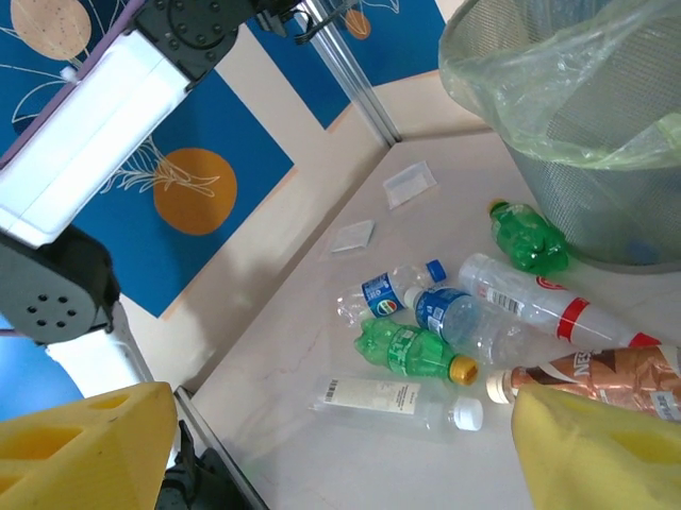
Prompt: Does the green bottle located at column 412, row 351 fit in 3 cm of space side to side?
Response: No.

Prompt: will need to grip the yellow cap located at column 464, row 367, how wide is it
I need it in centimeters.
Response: Around 2.8 cm.

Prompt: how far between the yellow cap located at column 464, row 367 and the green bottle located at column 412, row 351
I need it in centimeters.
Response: Around 6.0 cm.

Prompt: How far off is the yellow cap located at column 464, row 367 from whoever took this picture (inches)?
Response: Around 17.0 in.

